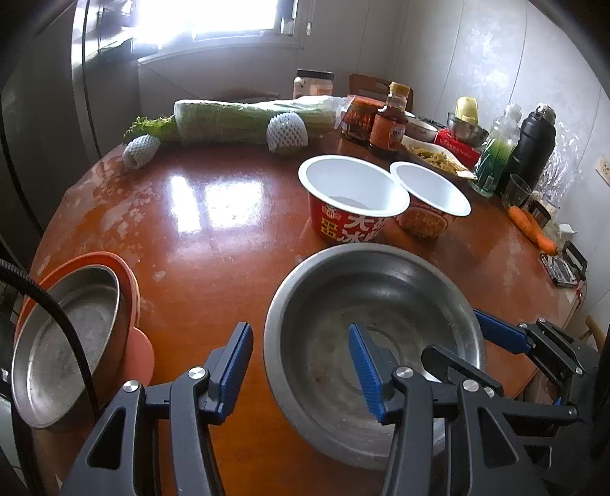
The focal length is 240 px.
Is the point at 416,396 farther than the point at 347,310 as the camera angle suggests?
No

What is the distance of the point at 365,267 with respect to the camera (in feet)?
0.543

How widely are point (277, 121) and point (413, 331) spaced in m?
0.318

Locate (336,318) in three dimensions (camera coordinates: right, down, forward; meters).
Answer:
(0.024, 0.038, 0.167)

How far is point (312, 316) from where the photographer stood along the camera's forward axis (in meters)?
0.155

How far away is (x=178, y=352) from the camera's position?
0.459 feet

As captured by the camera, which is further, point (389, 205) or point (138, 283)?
point (389, 205)

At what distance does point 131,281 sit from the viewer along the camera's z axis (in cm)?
13.0

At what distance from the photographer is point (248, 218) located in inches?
9.21

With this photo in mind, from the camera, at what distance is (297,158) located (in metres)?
0.339

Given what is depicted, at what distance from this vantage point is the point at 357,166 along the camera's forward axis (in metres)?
0.239

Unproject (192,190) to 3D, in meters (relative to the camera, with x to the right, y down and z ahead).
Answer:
(-0.138, -0.094, 0.258)

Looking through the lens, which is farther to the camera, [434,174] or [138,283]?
[434,174]

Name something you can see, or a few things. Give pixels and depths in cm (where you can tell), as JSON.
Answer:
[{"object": "black flask", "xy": [534, 145]}, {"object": "wrapped cabbage", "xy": [244, 122], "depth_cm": 31.6}, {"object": "round red-brown table", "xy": [214, 237], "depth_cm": 21.2}, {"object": "green bottle", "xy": [496, 153]}, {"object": "steel plate", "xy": [65, 343]}, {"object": "large steel bowl", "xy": [374, 324], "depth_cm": 17.0}]

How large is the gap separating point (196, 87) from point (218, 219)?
1238 mm

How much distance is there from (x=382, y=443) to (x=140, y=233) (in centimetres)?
27.7

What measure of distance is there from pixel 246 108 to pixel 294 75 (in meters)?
1.088

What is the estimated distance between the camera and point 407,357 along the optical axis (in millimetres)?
155
